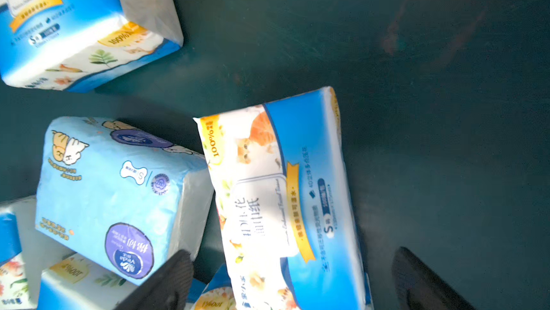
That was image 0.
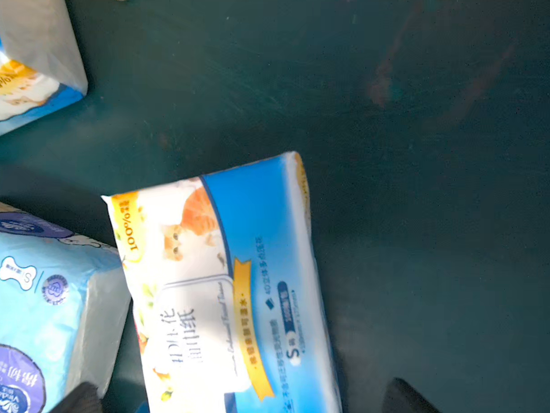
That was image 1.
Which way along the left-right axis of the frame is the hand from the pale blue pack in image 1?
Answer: Right.
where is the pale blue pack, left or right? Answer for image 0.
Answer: Left.
